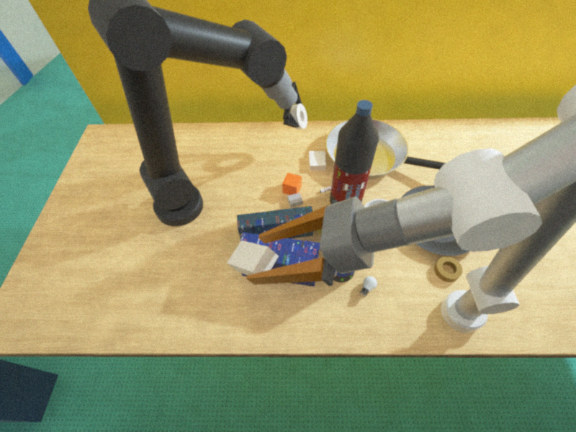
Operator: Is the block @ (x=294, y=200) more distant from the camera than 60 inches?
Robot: no
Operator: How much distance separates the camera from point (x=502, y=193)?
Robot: 10.3 inches.
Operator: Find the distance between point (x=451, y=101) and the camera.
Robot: That's 44.4 inches.
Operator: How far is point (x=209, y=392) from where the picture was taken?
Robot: 51.8 inches or so.
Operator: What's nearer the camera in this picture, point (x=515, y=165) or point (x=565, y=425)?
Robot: Should be point (x=515, y=165).
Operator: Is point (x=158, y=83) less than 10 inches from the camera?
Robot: no
